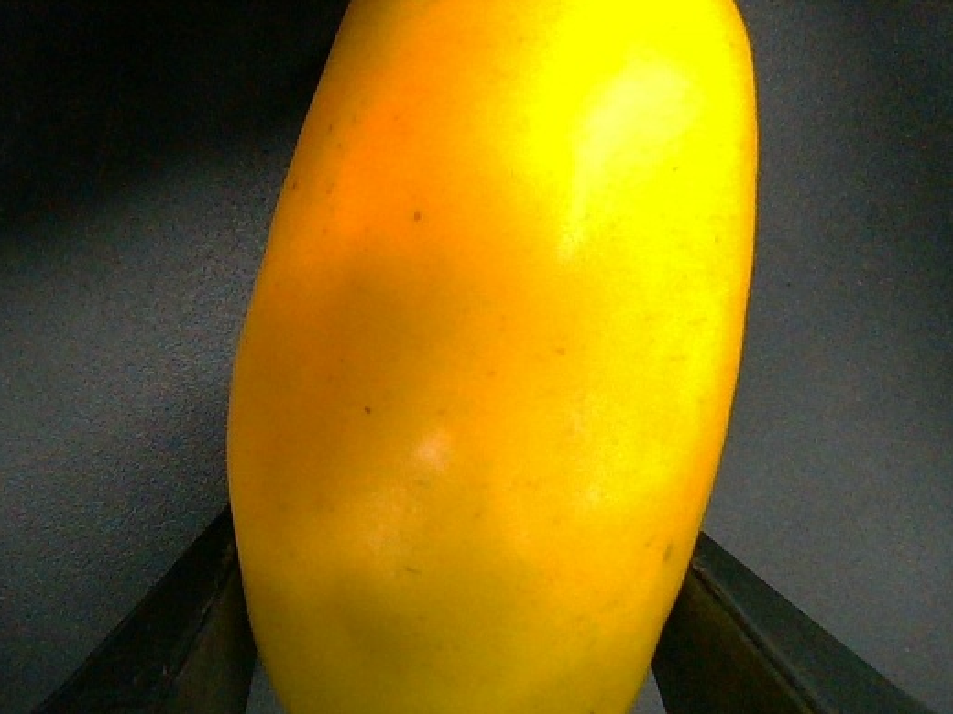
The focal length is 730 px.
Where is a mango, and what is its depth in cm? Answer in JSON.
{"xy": [490, 346], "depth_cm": 6.2}
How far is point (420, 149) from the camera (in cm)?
6.3
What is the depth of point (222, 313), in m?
0.12
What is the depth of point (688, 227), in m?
0.06
